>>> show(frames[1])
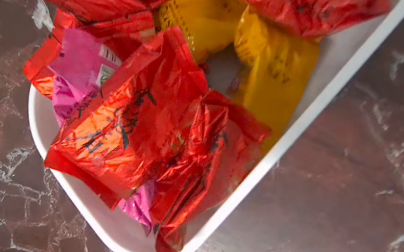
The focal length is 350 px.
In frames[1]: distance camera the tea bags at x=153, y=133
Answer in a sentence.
Relative to the camera, the tea bags at x=153, y=133 sit at a depth of 0.188 m.
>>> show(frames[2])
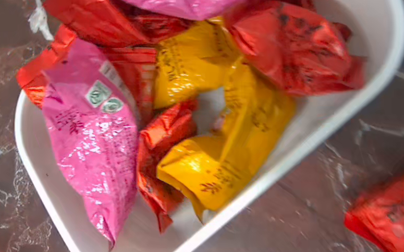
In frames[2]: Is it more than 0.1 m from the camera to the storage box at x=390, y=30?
yep
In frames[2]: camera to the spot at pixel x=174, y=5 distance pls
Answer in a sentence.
Measured from the camera, the spot at pixel x=174, y=5 is 0.210 m away.
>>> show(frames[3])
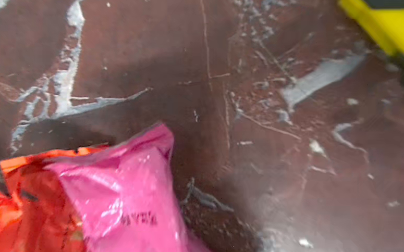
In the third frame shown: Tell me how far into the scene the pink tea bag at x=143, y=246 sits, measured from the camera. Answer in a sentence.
The photo places the pink tea bag at x=143, y=246 at a depth of 0.136 m.
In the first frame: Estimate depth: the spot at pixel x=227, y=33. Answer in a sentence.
The spot at pixel x=227, y=33 appears at a camera distance of 0.229 m.
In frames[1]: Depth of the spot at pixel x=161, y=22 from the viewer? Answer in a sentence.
Seen from the camera, the spot at pixel x=161, y=22 lies at a depth of 0.241 m.
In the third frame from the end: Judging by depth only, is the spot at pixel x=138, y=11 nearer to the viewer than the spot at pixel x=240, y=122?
nope
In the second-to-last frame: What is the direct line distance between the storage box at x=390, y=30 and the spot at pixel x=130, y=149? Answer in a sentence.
A string stretched from the storage box at x=390, y=30 to the spot at pixel x=130, y=149 would measure 0.164 m.
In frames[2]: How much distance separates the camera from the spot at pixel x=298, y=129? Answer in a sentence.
In camera coordinates, the spot at pixel x=298, y=129 has a depth of 0.261 m.
